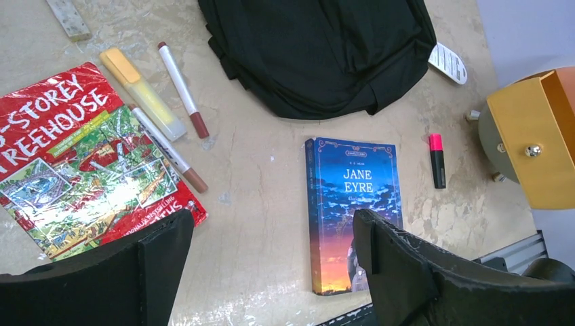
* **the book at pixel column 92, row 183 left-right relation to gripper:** Left
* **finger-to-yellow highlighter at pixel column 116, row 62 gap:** 27.5 centimetres
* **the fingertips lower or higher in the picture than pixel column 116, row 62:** Lower
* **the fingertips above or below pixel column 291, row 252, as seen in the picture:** Above
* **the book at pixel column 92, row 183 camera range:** 27.4 centimetres
